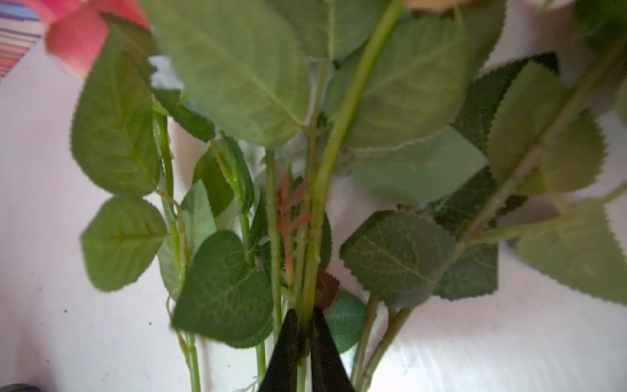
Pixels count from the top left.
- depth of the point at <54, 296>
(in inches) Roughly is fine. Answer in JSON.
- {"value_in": 8}
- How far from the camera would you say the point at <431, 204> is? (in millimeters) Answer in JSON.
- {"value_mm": 84}
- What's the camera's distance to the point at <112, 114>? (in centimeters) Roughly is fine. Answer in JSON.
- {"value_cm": 8}
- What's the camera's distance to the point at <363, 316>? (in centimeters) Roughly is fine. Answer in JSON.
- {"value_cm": 10}
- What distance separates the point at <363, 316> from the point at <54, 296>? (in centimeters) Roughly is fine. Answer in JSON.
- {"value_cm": 27}
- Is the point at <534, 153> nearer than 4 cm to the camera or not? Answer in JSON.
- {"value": false}
